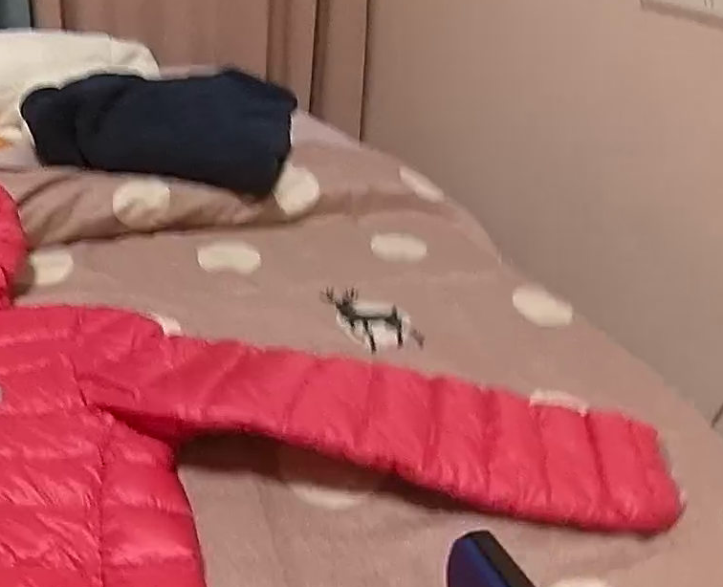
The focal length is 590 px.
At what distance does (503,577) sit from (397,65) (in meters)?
1.476

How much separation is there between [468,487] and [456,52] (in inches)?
44.44

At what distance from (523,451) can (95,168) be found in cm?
54.2

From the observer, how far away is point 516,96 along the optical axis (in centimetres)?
110.1

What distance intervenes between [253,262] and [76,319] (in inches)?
8.81

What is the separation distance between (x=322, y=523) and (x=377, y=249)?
15.39 inches

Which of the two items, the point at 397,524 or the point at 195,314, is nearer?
the point at 397,524

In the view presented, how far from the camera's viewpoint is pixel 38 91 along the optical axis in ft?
1.882

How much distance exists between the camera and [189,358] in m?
0.353

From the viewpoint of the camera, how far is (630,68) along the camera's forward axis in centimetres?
85.5

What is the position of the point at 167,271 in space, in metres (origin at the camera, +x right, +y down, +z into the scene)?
(-0.182, -0.023, 0.540)

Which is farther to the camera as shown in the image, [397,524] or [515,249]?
[515,249]

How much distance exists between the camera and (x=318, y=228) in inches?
26.93

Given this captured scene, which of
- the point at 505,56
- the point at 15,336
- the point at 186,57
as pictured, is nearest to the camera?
the point at 15,336

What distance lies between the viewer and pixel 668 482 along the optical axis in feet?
1.076

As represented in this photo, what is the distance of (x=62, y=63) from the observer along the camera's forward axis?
0.715 meters

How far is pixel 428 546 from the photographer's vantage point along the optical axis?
0.294 metres

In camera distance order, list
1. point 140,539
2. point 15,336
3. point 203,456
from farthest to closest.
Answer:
point 15,336 > point 203,456 > point 140,539

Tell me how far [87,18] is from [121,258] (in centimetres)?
89.9

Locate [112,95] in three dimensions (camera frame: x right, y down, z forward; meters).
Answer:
(-0.271, -0.237, 0.610)

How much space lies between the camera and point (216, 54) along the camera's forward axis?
1.324 metres

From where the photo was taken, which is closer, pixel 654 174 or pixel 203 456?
pixel 203 456

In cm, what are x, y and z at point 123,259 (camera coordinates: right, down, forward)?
(-23.2, -3.7, 55.1)
